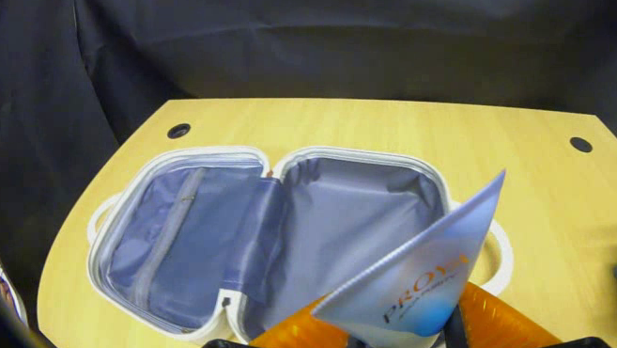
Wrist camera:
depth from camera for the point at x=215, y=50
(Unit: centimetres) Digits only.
56.5
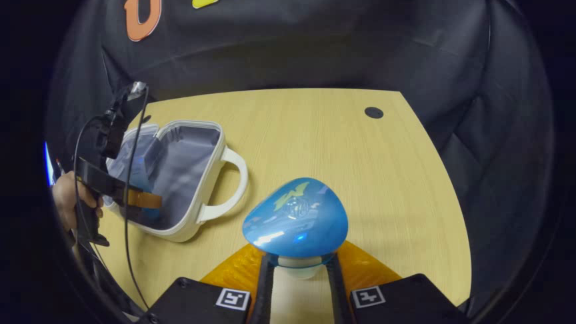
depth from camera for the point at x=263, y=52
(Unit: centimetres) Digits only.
62.5
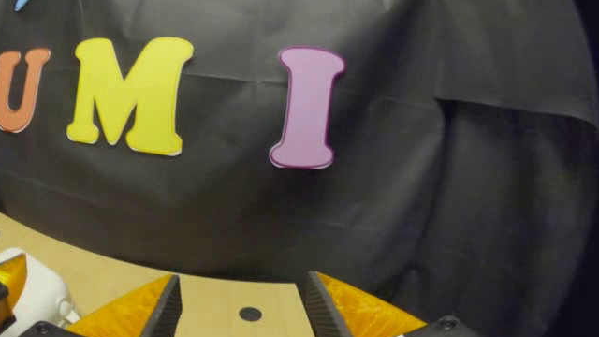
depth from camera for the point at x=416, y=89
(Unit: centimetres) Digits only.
78.5
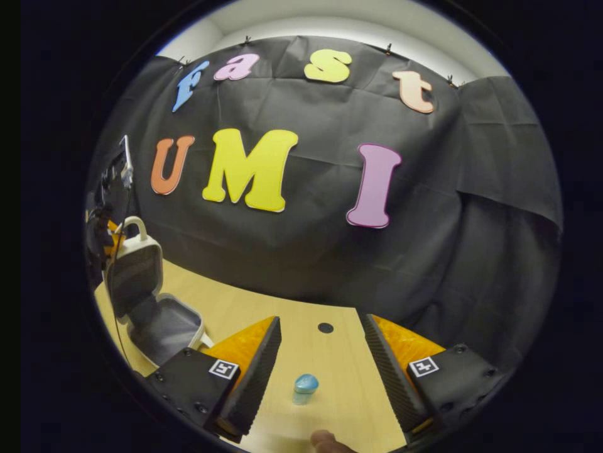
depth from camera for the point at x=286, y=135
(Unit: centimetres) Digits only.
65.3
